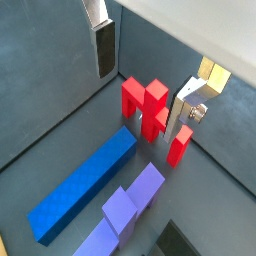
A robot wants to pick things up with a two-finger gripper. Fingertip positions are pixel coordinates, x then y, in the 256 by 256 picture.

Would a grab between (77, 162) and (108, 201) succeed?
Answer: Yes

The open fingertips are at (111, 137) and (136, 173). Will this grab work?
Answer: No

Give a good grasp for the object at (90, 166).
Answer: [[80, 161], [102, 206]]

